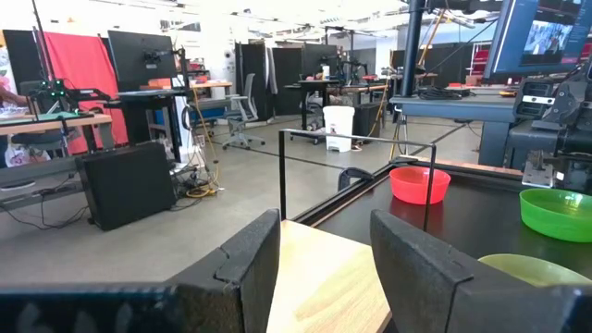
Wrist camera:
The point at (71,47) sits 3.40 metres from the camera.
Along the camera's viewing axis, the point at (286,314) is 0.27 metres out.
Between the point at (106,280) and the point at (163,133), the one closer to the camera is the point at (106,280).
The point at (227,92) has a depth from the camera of 5.41 metres.
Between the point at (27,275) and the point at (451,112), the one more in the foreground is the point at (451,112).
